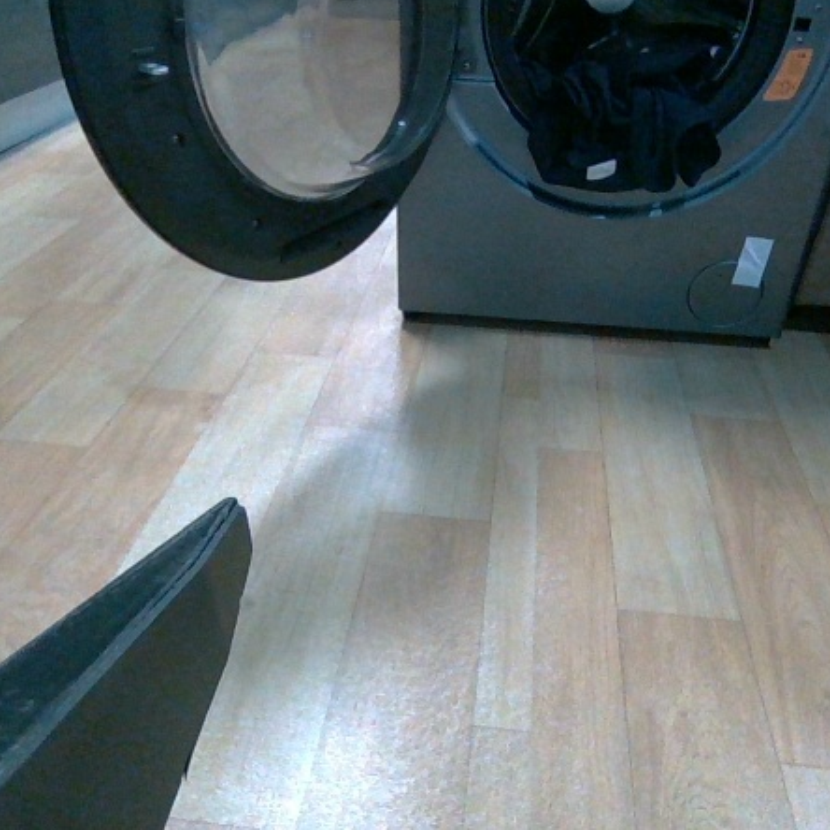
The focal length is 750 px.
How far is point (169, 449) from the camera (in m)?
0.934
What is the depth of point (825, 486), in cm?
94.1
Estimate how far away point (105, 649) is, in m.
0.072
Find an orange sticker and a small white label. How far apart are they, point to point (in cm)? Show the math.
Orange sticker: pixel (799, 58), depth: about 93.0 cm
Small white label: pixel (758, 249), depth: about 110.8 cm
Gap in the image plane: about 20.7 cm
Depth gap = 110.8 - 93.0 = 17.8 cm
Straight-line distance = sqrt(gap in the image plane^2 + depth gap^2) = sqrt(20.7^2 + 17.8^2) = 27.3 cm
